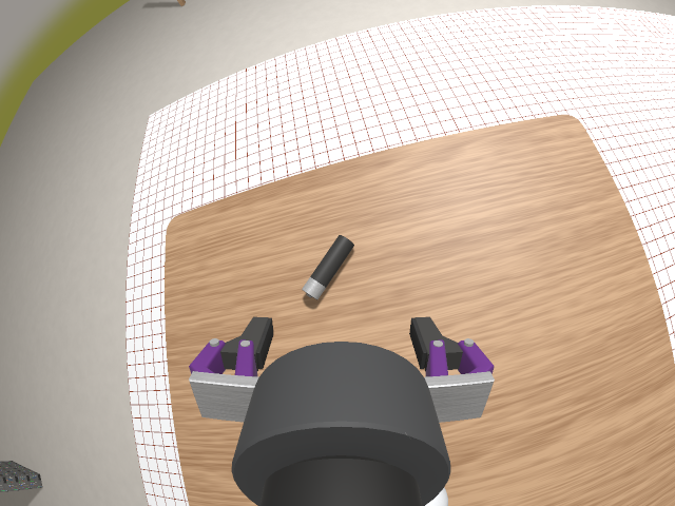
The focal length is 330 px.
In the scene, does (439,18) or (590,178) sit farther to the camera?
(439,18)

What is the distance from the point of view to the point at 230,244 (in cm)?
28.5

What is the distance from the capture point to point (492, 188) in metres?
0.244

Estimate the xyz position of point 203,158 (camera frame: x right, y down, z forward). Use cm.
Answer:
(-14.7, -10.3, 33.4)

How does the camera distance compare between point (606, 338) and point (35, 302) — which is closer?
point (606, 338)

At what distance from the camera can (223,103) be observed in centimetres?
35.8

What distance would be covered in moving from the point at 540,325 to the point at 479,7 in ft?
5.832

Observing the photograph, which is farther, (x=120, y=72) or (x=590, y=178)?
(x=120, y=72)

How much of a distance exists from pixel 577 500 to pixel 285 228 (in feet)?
1.066

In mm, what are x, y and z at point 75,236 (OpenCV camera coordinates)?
(-1425, -89, 1414)

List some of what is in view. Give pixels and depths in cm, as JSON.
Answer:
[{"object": "battery", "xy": [328, 267], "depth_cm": 24.1}]

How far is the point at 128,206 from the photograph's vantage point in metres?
1.349

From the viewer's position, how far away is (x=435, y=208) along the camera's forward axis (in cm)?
25.0

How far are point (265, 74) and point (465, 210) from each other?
287 millimetres

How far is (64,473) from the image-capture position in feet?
3.240

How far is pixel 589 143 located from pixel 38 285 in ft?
7.718

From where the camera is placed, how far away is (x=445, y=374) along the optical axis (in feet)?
0.393

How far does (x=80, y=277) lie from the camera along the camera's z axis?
4.272 ft
